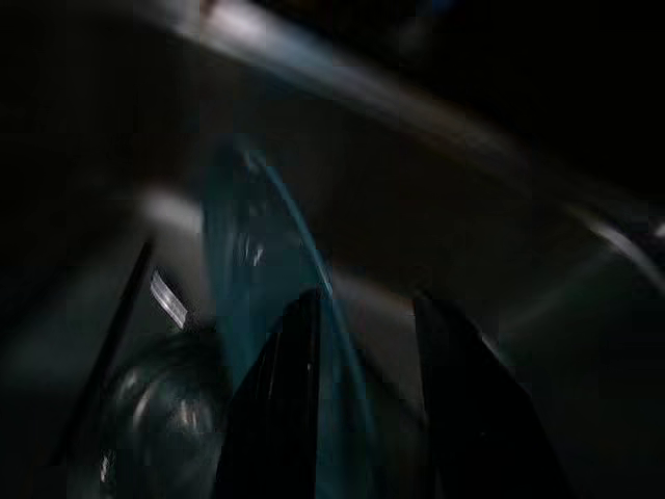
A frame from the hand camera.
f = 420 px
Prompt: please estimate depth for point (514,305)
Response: Approximately 37.4 cm.

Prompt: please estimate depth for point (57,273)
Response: Approximately 31.9 cm.

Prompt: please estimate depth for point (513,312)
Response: Approximately 37.6 cm.

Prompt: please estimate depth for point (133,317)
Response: Approximately 32.2 cm.

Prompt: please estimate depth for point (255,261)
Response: Approximately 21.7 cm.

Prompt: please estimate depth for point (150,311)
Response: Approximately 32.9 cm.

